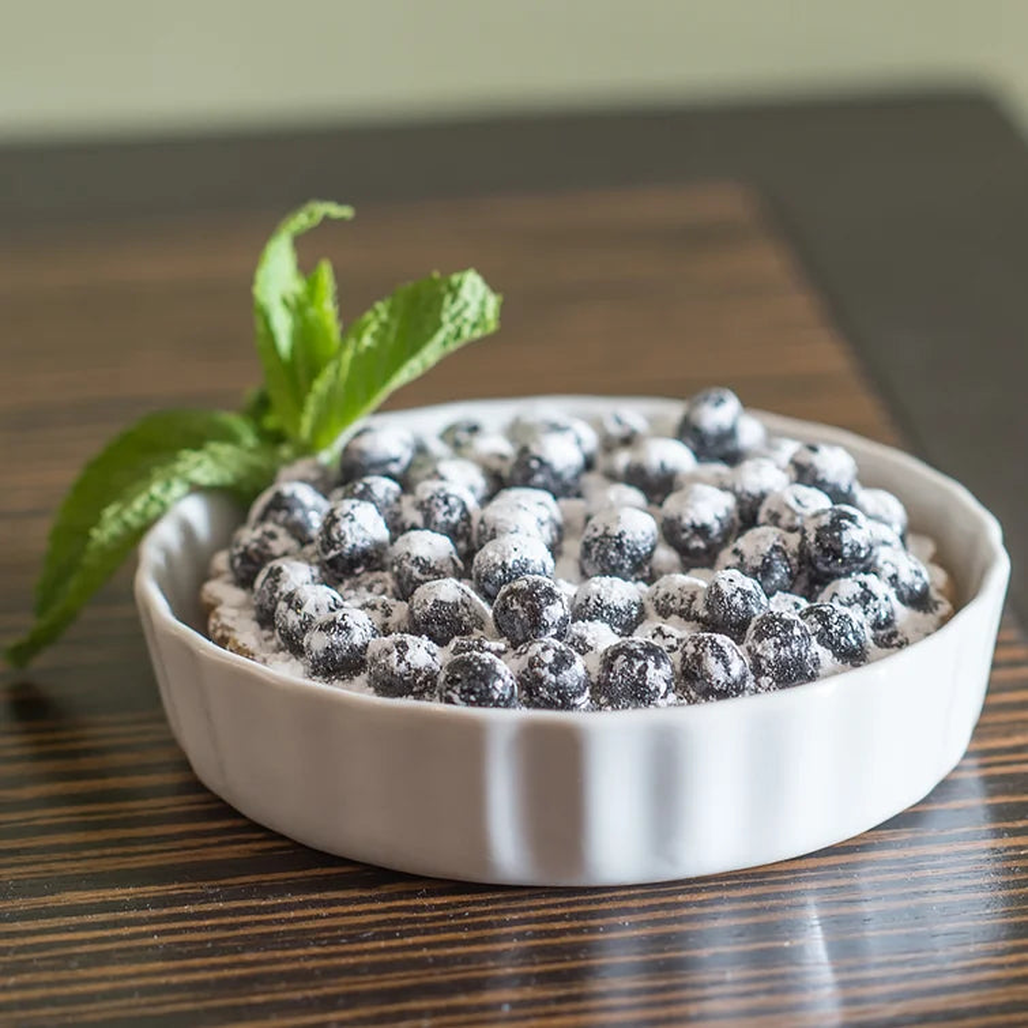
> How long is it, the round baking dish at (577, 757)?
11.9 cm
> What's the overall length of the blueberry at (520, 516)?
1.3 cm
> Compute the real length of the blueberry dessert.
11.4 cm
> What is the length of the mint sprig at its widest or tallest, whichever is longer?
10.5 cm
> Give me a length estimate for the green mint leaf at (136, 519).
5.5 cm
